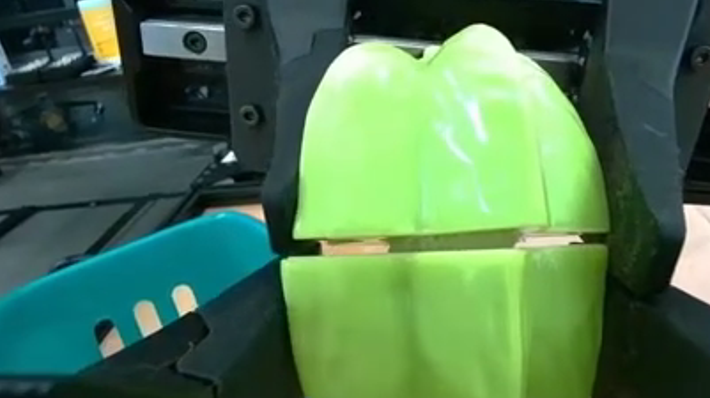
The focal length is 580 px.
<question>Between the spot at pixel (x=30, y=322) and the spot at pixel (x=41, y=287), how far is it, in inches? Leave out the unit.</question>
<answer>0.8</answer>
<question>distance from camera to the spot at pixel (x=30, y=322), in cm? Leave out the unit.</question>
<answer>35.2</answer>
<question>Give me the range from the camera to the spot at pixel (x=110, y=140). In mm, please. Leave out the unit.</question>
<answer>3642</answer>
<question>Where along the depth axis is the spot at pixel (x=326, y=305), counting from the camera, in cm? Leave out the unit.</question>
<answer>8.1</answer>
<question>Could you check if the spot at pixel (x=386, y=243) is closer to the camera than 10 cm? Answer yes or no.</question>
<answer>Yes.</answer>
